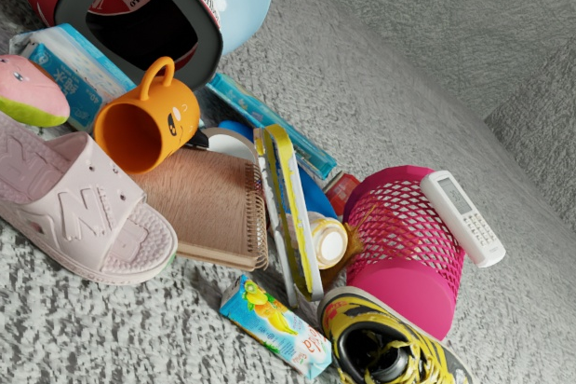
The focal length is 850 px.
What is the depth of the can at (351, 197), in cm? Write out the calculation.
Edges: (425, 167), (345, 257)
Physical size across the view: about 18.4 cm
Apparent size = sqrt((425 - 345)^2 + (257 - 167)^2) = 120 px
Depth = focal length * physical size / apparent size = 850 * 18.4 / 120 = 130.3 cm
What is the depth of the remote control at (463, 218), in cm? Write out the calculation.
Edges: (430, 173), (495, 264)
Physical size across the view: about 14.1 cm
Apparent size = sqrt((495 - 430)^2 + (264 - 173)^2) = 112 px
Depth = focal length * physical size / apparent size = 850 * 14.1 / 112 = 107.0 cm
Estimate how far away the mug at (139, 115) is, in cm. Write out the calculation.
Edges: (109, 157), (188, 86)
Physical size across the view: about 10.8 cm
Apparent size = sqrt((188 - 109)^2 + (157 - 86)^2) = 106 px
Depth = focal length * physical size / apparent size = 850 * 10.8 / 106 = 86.6 cm
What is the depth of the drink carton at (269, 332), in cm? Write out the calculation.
Edges: (231, 293), (327, 367)
Physical size across the view: about 12.2 cm
Apparent size = sqrt((327 - 231)^2 + (367 - 293)^2) = 121 px
Depth = focal length * physical size / apparent size = 850 * 12.2 / 121 = 85.7 cm
